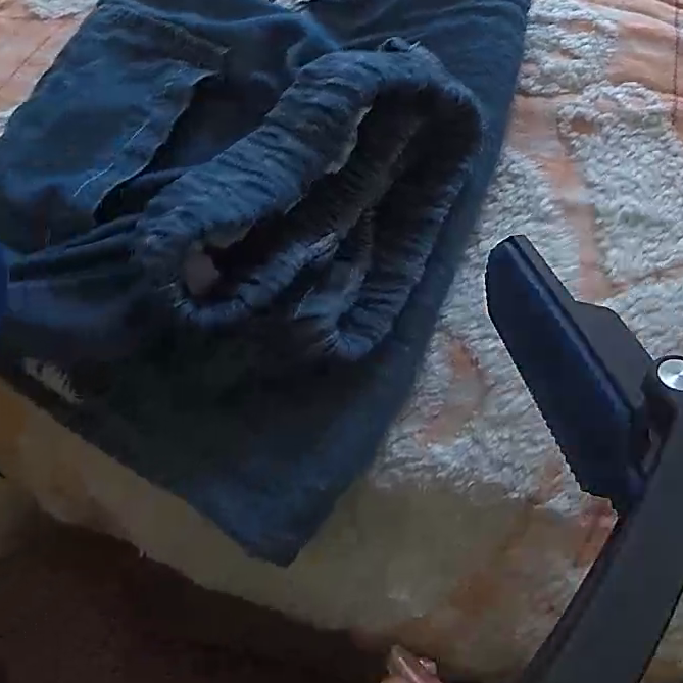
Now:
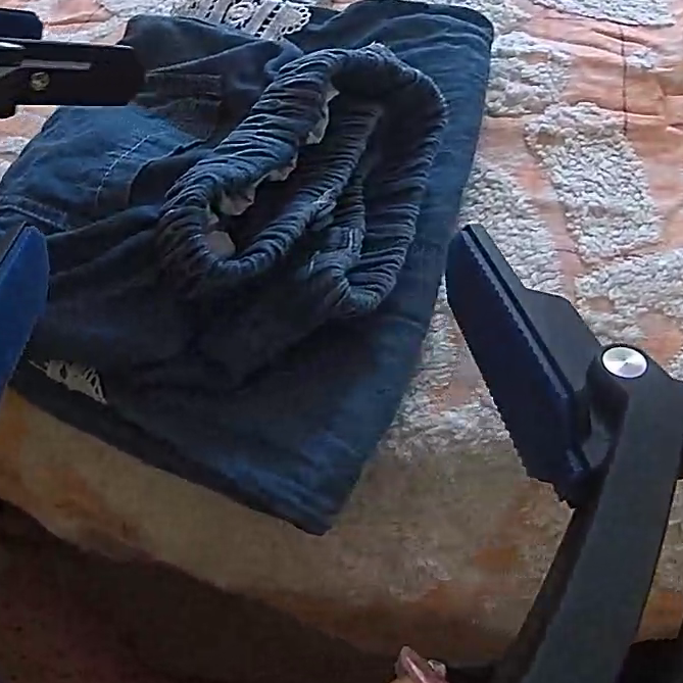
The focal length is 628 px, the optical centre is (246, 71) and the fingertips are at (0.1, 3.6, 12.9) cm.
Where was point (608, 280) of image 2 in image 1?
[634, 306]
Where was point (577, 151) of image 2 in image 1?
[616, 142]
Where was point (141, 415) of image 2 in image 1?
[115, 424]
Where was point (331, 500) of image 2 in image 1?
[296, 536]
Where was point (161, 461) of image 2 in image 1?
[136, 472]
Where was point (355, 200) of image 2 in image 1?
[363, 231]
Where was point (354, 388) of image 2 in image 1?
[334, 419]
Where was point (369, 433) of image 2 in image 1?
[346, 465]
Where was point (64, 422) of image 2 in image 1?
[48, 414]
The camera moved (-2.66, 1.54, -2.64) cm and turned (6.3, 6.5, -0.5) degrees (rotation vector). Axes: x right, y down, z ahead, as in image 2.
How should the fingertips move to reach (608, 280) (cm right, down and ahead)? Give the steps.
In image 1: (634, 306)
Lens distortion: noticeable, but triangulation still works here
Without the rotation = (634, 306) rotated by (-6.3, -6.5, 0.5) degrees = (555, 374)
Parallax in y = 374 - 280 = 94 px
Pixels from centre = 374 - 71 = 303 px
Depth = (focal length * move down - pixels from centre * move ahead) / parallax = (628 * 1.54 - 303 * (-2.64)) / 94 = (967.12 - (-799.92)) / 94 = 1767.04 / 94 = 18.8 cm
Right of the camera ~ 12.9 cm
Down from the camera ~ 7.5 cm
From the fingertips = (right, down, depth) - fingertips = (12.9, 7.5, 18.8) - (0.1, 3.6, 12.9) = (12.8, 3.9, 5.9) cm
Is that point where the fingertips would close? no
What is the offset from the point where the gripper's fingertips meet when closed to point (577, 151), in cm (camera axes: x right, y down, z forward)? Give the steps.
In image 1: (616, 142)
Lens distortion: noticeable, but triangulation still works here
Without the rotation = (616, 142) rotated by (-6.3, -6.5, 0.5) degrees = (530, 210)
Parallax in y = 210 - 151 = 59 px
Pixels from centre = 210 - 71 = 139 px
Depth = (focal length * move down - pixels from centre * move ahead) / parallax = (628 * 1.54 - 139 * (-2.64)) / 59 = (967.12 - (-366.96)) / 59 = 1334.08 / 59 = 22.6 cm
Right of the camera ~ 13.3 cm
Down from the camera ~ 3.2 cm
From the fingertips = (right, down, depth) - fingertips = (13.3, 3.2, 22.6) - (0.1, 3.6, 12.9) = (13.2, -0.4, 9.7) cm
Is that point where the fingertips would close? no
